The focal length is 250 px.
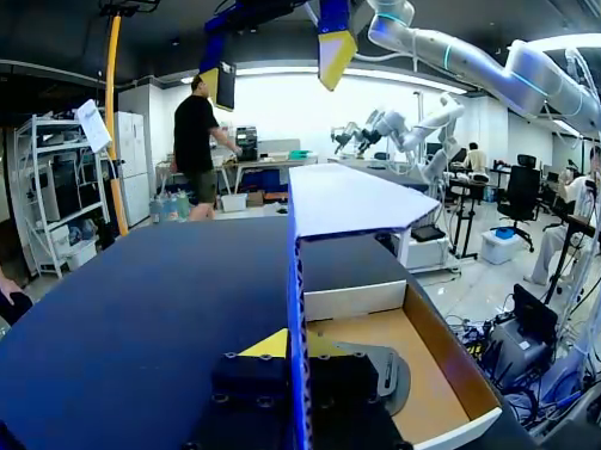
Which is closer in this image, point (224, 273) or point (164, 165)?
point (224, 273)

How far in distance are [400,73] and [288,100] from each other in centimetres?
244.9

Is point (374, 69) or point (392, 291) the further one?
point (374, 69)

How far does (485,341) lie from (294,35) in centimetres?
513.3

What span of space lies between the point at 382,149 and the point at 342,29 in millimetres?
4628

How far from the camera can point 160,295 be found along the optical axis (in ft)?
1.067

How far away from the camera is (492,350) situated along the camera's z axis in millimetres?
723

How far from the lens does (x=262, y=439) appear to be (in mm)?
48

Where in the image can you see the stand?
(381,367)

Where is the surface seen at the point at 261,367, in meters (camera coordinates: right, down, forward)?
(-0.013, 0.047, 0.074)

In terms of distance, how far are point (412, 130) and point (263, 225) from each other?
1.160 metres

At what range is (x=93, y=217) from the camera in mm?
2627

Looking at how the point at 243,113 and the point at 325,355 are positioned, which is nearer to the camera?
the point at 325,355

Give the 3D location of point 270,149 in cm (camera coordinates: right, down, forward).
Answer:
(-56.3, -144.0, 464.6)

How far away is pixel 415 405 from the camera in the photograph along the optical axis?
15.1cm

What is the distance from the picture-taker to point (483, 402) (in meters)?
0.115

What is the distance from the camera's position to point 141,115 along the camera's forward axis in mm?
3672

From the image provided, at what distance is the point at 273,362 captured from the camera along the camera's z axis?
0.253 feet
